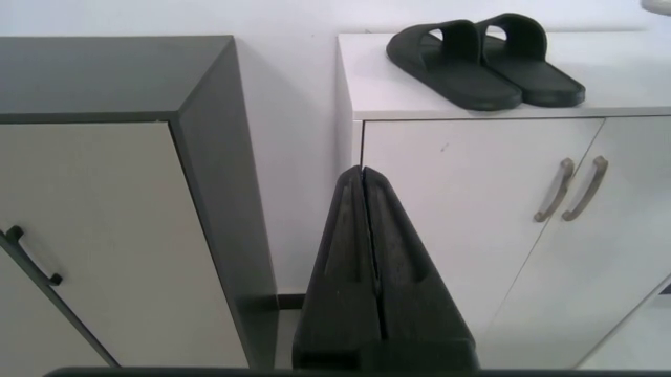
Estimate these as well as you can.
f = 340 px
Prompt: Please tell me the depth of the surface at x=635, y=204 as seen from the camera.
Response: Around 27.5 cm

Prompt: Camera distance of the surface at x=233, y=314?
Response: Around 36.0 cm

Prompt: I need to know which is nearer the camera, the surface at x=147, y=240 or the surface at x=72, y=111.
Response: The surface at x=72, y=111

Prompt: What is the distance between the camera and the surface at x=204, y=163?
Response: Around 26.3 cm

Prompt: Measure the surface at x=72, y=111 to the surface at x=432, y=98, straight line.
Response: Around 23.3 cm

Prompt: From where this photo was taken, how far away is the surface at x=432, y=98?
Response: Around 23.0 cm

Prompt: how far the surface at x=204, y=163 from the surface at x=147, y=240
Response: Around 8.5 cm

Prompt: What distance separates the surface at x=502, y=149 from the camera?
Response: Around 23.7 cm

